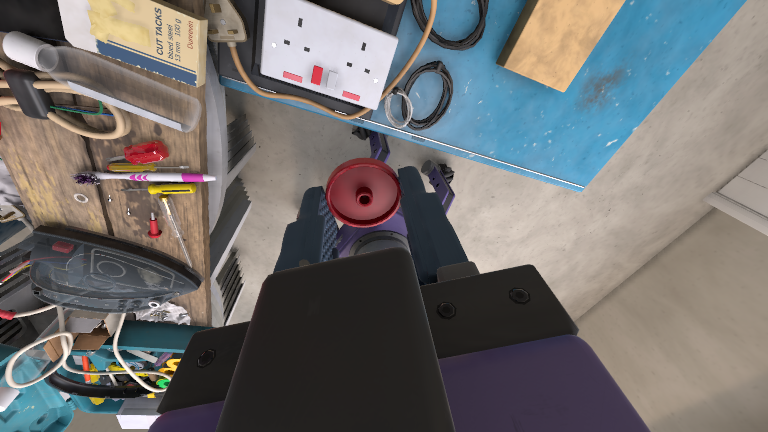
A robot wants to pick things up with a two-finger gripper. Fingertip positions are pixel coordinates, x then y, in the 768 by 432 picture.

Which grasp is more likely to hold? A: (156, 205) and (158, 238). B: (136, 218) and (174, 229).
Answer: A

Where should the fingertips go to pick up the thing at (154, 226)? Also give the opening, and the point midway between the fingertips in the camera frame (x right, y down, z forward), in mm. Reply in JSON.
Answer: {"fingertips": [[143, 218], [168, 228]], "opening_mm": 34, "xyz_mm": [-360, 12, 437]}

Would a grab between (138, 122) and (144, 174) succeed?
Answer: Yes

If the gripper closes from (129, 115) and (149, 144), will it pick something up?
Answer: No

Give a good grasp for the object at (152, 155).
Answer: [[137, 133], [160, 165]]

